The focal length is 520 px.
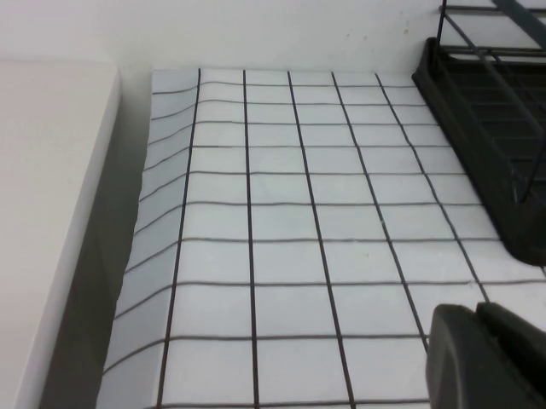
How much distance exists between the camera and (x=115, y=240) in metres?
0.671

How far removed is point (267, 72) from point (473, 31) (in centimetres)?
23.1

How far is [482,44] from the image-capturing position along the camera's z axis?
587 mm

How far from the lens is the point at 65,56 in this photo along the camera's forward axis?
0.560 metres

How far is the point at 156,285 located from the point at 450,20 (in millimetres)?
418

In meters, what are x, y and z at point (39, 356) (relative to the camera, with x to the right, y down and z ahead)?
(-0.131, 0.082, 0.292)

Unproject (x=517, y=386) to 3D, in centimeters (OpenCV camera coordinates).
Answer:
(3.7, 2.7, 8.1)

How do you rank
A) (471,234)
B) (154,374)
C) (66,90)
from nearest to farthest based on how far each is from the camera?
(154,374), (471,234), (66,90)

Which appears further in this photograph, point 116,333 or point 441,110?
point 441,110

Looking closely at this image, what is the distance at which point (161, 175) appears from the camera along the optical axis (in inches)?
17.01

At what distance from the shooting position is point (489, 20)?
0.570m

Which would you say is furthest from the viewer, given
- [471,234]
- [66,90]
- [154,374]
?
[66,90]

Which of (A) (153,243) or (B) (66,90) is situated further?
(B) (66,90)

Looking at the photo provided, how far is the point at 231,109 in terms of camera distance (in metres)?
0.514

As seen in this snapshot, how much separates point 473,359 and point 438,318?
0.022 metres

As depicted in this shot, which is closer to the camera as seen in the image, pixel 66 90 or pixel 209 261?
pixel 209 261

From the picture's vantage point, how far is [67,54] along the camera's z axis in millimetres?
558

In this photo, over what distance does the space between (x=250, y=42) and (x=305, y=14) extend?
2.57 inches

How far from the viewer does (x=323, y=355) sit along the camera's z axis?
295 millimetres

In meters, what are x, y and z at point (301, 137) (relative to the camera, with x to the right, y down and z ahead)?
(0.024, -0.067, 0.480)

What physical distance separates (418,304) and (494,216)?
0.113 metres

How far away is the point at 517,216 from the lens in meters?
0.372

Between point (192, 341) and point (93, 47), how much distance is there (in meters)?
0.386
